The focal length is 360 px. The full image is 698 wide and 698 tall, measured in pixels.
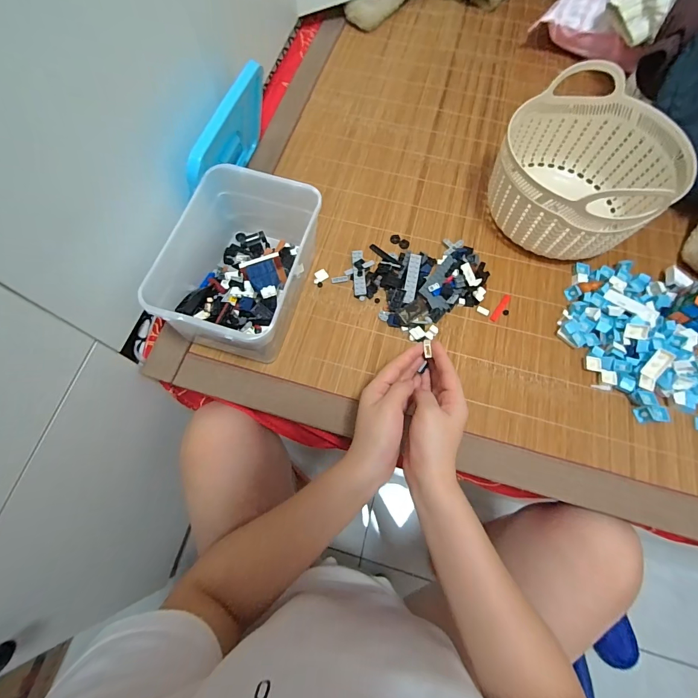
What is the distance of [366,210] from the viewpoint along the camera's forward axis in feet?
1.865

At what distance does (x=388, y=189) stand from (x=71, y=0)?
1.395ft

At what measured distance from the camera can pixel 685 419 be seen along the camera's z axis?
459 millimetres

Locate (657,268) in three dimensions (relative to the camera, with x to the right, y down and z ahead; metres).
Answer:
(0.455, -0.121, 0.541)

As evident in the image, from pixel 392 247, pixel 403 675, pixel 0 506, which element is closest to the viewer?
pixel 403 675

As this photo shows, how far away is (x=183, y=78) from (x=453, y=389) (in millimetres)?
501

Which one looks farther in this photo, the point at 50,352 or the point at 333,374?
the point at 333,374

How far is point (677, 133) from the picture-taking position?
0.472m

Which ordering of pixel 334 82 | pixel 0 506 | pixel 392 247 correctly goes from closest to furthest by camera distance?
1. pixel 0 506
2. pixel 392 247
3. pixel 334 82

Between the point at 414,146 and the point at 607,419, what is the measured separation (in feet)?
1.679

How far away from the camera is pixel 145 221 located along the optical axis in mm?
444

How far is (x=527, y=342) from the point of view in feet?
1.618

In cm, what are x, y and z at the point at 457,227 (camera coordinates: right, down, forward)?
(17.0, -19.2, 56.3)

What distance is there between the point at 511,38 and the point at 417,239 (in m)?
0.542

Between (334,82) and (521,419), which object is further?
(334,82)

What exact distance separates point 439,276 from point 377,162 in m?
0.243

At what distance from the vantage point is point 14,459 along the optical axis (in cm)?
33.4

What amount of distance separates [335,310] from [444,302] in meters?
0.152

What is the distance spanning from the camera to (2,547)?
0.343 m

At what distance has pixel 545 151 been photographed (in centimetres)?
58.5

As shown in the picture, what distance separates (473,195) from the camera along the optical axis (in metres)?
0.585

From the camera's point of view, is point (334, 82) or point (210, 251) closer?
point (210, 251)

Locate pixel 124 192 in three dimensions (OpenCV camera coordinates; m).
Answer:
(-0.267, -0.187, 0.414)
